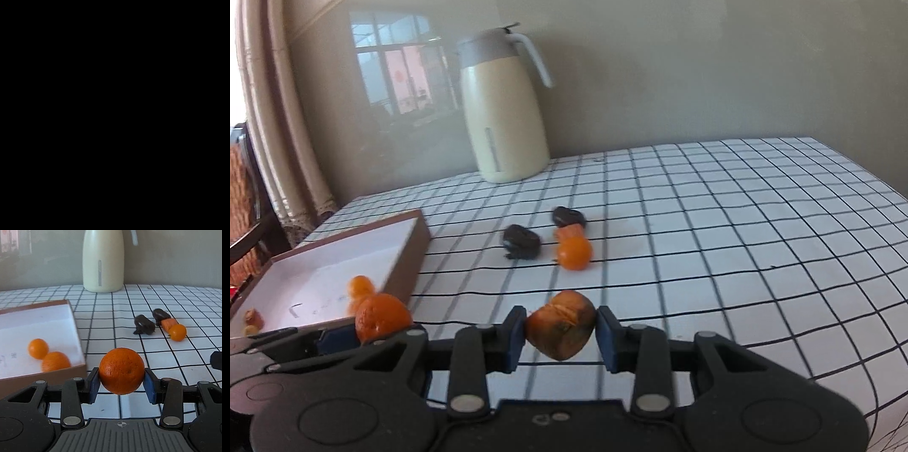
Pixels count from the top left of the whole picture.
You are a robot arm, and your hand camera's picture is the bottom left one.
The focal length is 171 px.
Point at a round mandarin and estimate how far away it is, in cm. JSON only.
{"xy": [121, 370], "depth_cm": 12.9}
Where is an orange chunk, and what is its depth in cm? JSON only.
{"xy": [169, 323], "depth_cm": 31.5}
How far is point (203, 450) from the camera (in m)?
0.042
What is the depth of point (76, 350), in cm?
27.0
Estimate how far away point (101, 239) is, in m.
0.431
